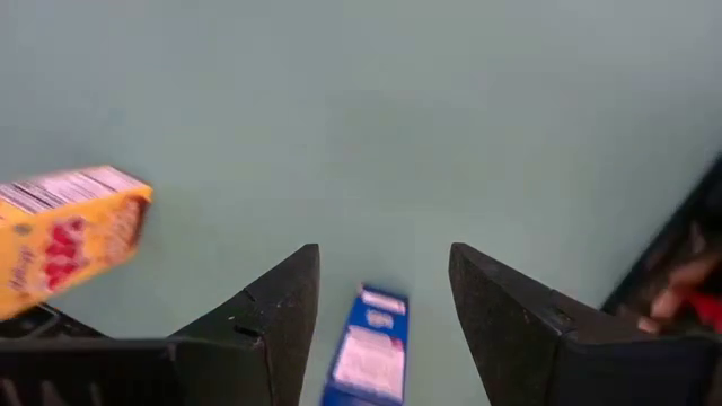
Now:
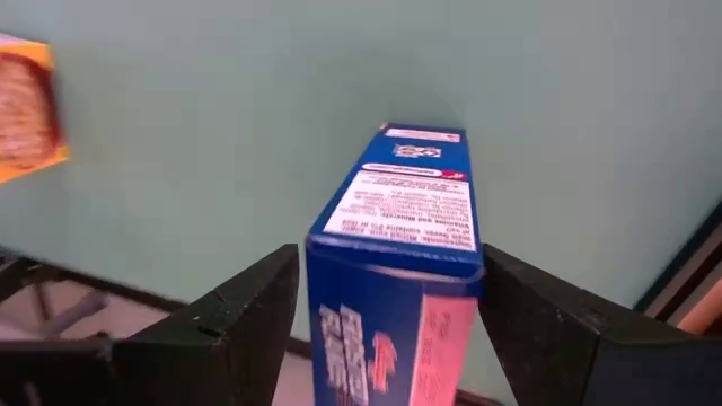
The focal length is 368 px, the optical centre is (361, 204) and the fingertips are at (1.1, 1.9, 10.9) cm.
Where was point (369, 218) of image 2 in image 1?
[354, 372]
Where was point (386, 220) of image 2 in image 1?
[362, 375]
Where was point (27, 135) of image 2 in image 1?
[120, 243]
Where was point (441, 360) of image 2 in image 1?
out of view
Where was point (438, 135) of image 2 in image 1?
[392, 303]
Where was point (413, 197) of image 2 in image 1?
[375, 361]
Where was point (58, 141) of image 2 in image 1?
[133, 246]
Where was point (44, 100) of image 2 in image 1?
[137, 219]
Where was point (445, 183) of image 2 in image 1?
[392, 352]
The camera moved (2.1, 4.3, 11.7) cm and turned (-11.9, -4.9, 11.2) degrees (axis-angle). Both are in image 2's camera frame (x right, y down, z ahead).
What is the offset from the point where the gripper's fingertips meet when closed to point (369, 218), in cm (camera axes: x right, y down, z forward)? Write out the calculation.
In image 1: (354, 372)
Lens distortion: small
Corrected for the turn = (354, 372) rotated by (11.9, 4.9, -11.2) degrees = (408, 283)
Shift in y = 283 - 218 = 65 px
Pixels from centre = 283 - 204 = 79 px
Depth = (focal length * move down - pixels from centre * move ahead) / shift = (368 * 4.3 - 79 * 11.7) / 65 = (1582.4 - 924.3) / 65 = 658.1 / 65 = 10.1 cm
Right of the camera = (x - centre x) * depth / focal length = (369 - 361) * 10.1 / 368 = 0.2 cm
Down from the camera = (y - centre y) * depth / focal length = (218 - 204) * 10.1 / 368 = 0.4 cm
Offset = (right, down, depth) - fingertips = (0.2, 0.4, 10.1) - (1.1, 1.9, 10.9) = (-0.9, -1.5, -0.8) cm
Between the fingers? maybe
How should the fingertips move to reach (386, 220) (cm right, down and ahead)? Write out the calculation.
In image 1: (362, 375)
Lens distortion: small
Corrected for the turn = (362, 375) rotated by (11.9, 4.9, -11.2) degrees = (416, 284)
Shift in y = 284 - 220 = 64 px
Pixels from centre = 284 - 204 = 80 px
Depth = (focal length * move down - pixels from centre * move ahead) / shift = (368 * 4.3 - 80 * 11.7) / 64 = (1582.4 - 936) / 64 = 646.4 / 64 = 10.1 cm
Right of the camera = (x - centre x) * depth / focal length = (386 - 361) * 10.1 / 368 = 0.7 cm
Down from the camera = (y - centre y) * depth / focal length = (220 - 204) * 10.1 / 368 = 0.4 cm
Offset = (right, down, depth) - fingertips = (0.7, 0.4, 10.1) - (1.1, 1.9, 10.9) = (-0.4, -1.5, -0.8) cm
Between the fingers? maybe
